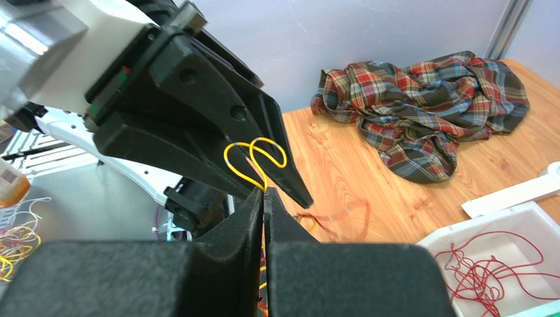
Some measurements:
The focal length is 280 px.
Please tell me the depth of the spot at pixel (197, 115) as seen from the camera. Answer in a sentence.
Looking through the camera, the spot at pixel (197, 115) is about 161 mm away.

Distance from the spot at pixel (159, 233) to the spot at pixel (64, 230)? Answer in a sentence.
The segment joining the spot at pixel (64, 230) and the spot at pixel (159, 233) has a length of 207 mm.

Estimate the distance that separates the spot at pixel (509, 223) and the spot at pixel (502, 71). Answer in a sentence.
Measured in 3D, the distance from the spot at pixel (509, 223) to the spot at pixel (502, 71) is 376 mm.

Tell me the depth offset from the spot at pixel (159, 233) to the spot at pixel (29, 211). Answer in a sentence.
Along the optical axis, the spot at pixel (29, 211) is offset behind the spot at pixel (159, 233) by 81 mm.

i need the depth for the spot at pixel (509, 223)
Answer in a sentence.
Judging by eye, the spot at pixel (509, 223) is 385 mm from the camera.

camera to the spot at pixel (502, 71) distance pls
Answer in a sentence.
Looking through the camera, the spot at pixel (502, 71) is about 592 mm away.

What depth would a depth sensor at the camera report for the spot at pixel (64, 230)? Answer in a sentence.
From the lens, the spot at pixel (64, 230) is about 555 mm away.

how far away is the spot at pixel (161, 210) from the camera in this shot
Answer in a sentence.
The z-distance from the camera to the spot at pixel (161, 210) is 554 mm.

